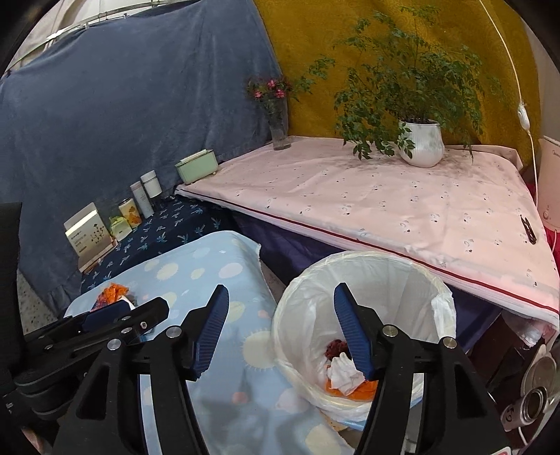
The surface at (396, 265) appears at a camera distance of 31.4 cm.
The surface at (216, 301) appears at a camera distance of 10.4 cm.
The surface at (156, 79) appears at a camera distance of 73.2 cm.
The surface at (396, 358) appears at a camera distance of 6.0 cm.
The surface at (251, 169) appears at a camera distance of 87.4 cm.
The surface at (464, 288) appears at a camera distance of 22.5 cm.
